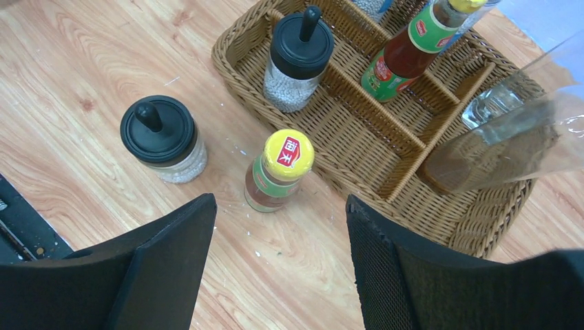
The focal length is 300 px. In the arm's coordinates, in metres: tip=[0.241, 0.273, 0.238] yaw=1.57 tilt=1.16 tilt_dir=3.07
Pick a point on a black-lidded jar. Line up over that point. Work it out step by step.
Black-lidded jar: at (159, 130)
Where the gripper would land: (254, 230)
Offset right in the picture ~ -0.090 m
Offset up in the picture ~ 0.076 m
Picture right, in the arm's axes = (cos(yaw), sin(yaw)) = (cos(1.57), sin(1.57)) = (0.001, 1.000)
Picture up, in the arm's axes = (-sin(yaw), cos(yaw)) = (-1.000, 0.001)
Move = offset right * picture right + offset up * picture up = -0.090 * (0.001, 1.000) + 0.076 * (-1.000, 0.001) = (-0.076, -0.090) m
New position = tip + move = (0.241, 0.273) + (-0.076, -0.090) = (0.165, 0.183) m
Distance to move = sqrt((-0.076)**2 + (-0.090)**2) = 0.118 m
Lined up before the move (within 0.02 m)? 0.118 >= 0.02, so no
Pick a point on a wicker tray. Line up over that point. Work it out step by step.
Wicker tray: at (374, 139)
Where the gripper would land: (254, 230)
Offset right in the picture ~ 0.158 m
Offset up in the picture ~ 0.123 m
Picture right, in the arm's axes = (cos(yaw), sin(yaw)) = (cos(1.57), sin(1.57)) = (0.001, 1.000)
Picture up, in the arm's axes = (-sin(yaw), cos(yaw)) = (-1.000, 0.001)
Move = offset right * picture right + offset up * picture up = 0.158 * (0.001, 1.000) + 0.123 * (-1.000, 0.001) = (-0.123, 0.158) m
New position = tip + move = (0.241, 0.273) + (-0.123, 0.158) = (0.118, 0.431) m
Distance to move = sqrt((-0.123)**2 + 0.158**2) = 0.200 m
Lined up before the move (within 0.02 m)? 0.200 >= 0.02, so no
